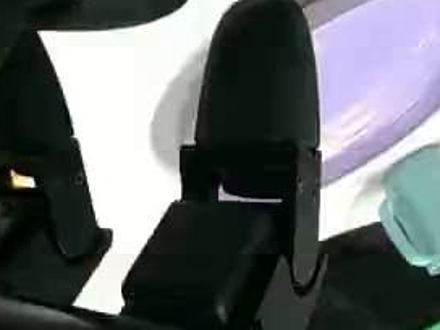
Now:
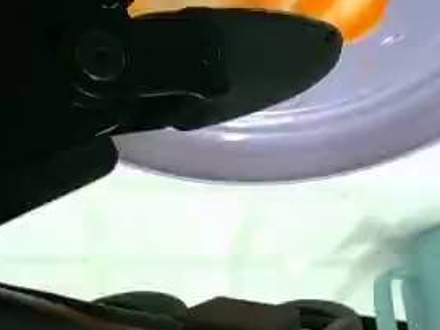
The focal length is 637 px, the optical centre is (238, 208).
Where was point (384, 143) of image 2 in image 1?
[381, 141]
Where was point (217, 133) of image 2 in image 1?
hidden
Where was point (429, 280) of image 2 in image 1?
[410, 196]
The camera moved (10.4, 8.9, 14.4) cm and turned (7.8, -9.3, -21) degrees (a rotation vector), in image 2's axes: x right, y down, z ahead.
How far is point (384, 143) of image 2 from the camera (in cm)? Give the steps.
Match in image 1: (381, 141)
Lens distortion: small
Corrected for the turn = (381, 141) rotated by (-7.8, 9.3, 21) degrees = (492, 303)
Disparity in y = 303 - 143 = 160 px
Pixels from centre = 303 - 208 = 95 px
Depth = (focal length * move down - pixels from centre * move ahead) / disparity = (637 * 8.9 - 95 * 14.4) / 160 = (5669.3 - 1368) / 160 = 4301.3 / 160 = 26.9 cm
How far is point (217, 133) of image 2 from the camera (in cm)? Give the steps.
Match in image 1: hidden, so can't triangulate
Depth by eye ~ 26.9 cm
